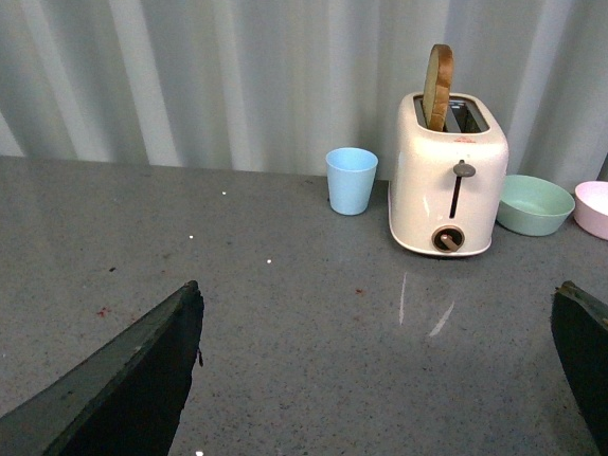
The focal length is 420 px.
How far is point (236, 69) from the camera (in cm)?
65.6
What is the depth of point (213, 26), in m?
0.64
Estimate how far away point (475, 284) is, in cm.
52.8
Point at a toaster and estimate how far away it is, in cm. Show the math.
Pixel: (449, 170)
Edge pixels: (395, 168), (504, 181)
Size in the image = sqrt((504 - 395)^2 + (181 - 168)^2) = 110 px
Real size ≈ 13.2 cm
Distance = focal length * real size / size in the image = 420 * 13.2 / 110 = 50.4 cm
